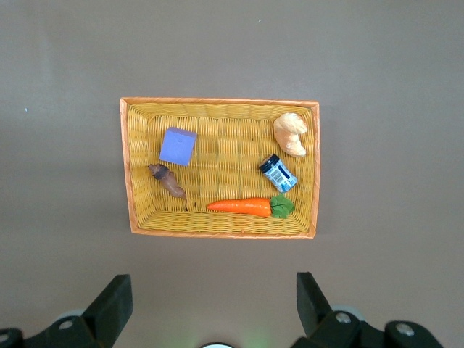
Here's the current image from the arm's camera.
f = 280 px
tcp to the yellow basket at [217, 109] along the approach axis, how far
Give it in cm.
~42.0 cm
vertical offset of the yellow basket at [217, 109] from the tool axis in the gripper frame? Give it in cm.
up: 14.3 cm
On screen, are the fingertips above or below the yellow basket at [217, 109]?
below
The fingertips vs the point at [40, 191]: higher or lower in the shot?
lower
